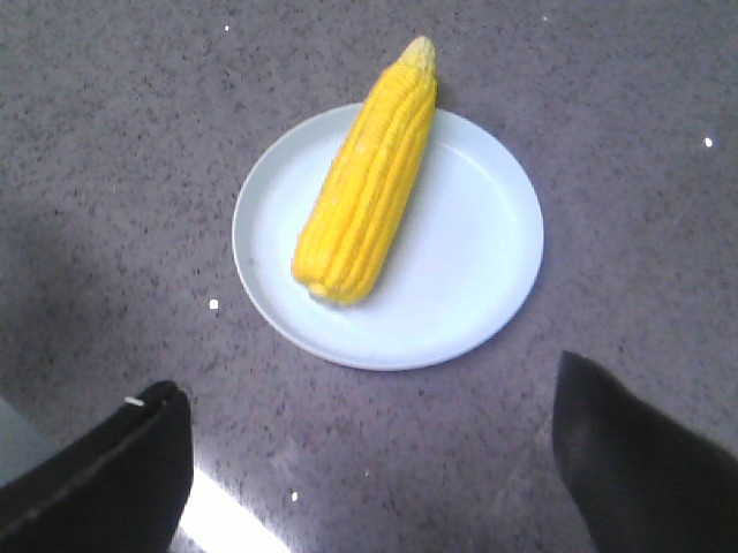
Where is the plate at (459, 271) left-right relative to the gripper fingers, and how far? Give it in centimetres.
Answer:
right: 5.3 cm
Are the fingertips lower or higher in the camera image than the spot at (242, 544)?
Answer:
higher
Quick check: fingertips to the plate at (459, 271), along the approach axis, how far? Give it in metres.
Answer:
0.224 m
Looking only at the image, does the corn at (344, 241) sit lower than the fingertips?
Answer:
no
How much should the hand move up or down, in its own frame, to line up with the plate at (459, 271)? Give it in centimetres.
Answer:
down: 5.5 cm
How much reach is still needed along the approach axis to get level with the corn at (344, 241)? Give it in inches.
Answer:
7.5 in
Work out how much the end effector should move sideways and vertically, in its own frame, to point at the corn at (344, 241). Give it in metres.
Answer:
left: 0.016 m, down: 0.024 m
